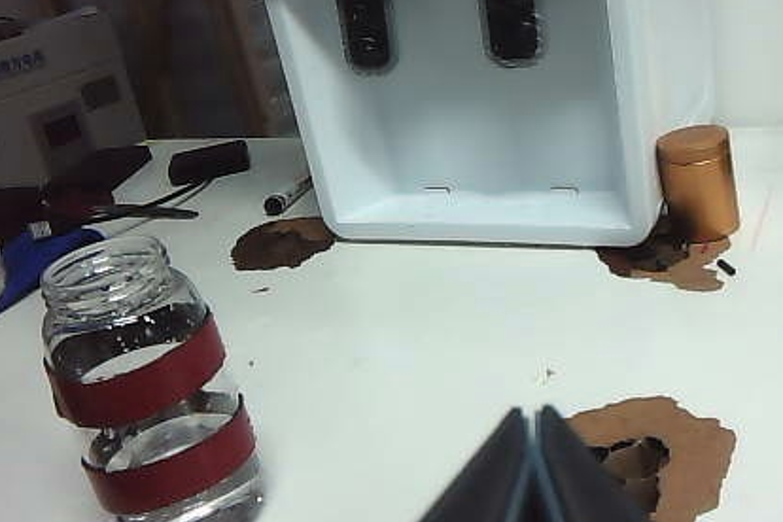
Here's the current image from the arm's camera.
- In a left-right flipped copy of this picture, which side would the bottle at pixel (133, 343) be on relative to the short brown cylinder at pixel (691, 154), right or left?
(A) right
(B) left
- A
- Does a tool sliding straight from the short brown cylinder at pixel (691, 154) to the bottle at pixel (133, 343) move toward the image's left edge?
(A) no
(B) yes
- B
- Measured horizontally, which side edge of the photo is a shorter distance from the blue cloth at pixel (27, 254): left or right?
(A) left
(B) right
- A
- If a depth map placed the bottle at pixel (133, 343) at the distance where the short brown cylinder at pixel (691, 154) really is, would the mapped distance for the bottle at pixel (133, 343) be too low or too high?
(A) too high
(B) too low
- A
